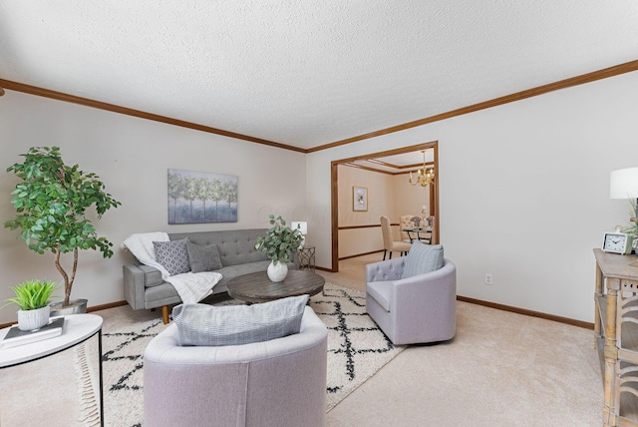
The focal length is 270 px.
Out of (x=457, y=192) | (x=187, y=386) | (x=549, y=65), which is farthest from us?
(x=457, y=192)

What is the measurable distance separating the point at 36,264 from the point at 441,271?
13.1ft

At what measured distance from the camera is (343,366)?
2006mm

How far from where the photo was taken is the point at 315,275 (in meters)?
3.07

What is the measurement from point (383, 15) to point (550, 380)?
8.83 feet

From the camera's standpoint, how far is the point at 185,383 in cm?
83

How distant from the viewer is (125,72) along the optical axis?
2.50m

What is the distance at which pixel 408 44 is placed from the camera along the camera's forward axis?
2.12 metres

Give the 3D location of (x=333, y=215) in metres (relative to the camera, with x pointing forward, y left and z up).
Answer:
(5.15, -0.27, -0.05)

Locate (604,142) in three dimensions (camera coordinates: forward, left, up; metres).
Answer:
(2.57, -2.69, 0.67)

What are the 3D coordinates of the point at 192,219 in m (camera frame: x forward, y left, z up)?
(3.94, 1.82, -0.09)

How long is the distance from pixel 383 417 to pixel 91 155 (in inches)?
152

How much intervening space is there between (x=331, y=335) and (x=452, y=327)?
104 cm

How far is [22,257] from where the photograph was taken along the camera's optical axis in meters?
2.76

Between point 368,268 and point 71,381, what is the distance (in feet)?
8.21

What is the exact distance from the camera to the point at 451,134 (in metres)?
3.59

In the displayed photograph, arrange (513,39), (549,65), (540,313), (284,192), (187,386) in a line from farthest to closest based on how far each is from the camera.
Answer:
(284,192) → (540,313) → (549,65) → (513,39) → (187,386)

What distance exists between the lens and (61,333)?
50.8 inches

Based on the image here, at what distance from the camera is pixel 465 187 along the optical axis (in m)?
3.49

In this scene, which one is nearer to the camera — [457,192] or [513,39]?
[513,39]

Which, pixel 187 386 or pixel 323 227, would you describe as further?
pixel 323 227

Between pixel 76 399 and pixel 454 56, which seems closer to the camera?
pixel 76 399

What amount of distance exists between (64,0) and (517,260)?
4.45 metres
